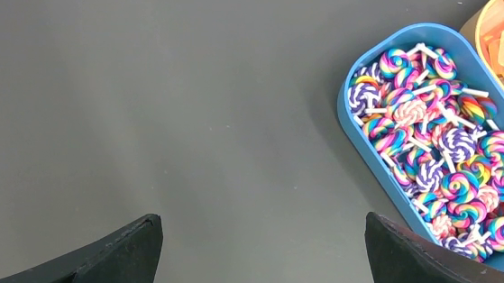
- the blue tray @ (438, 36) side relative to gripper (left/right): right
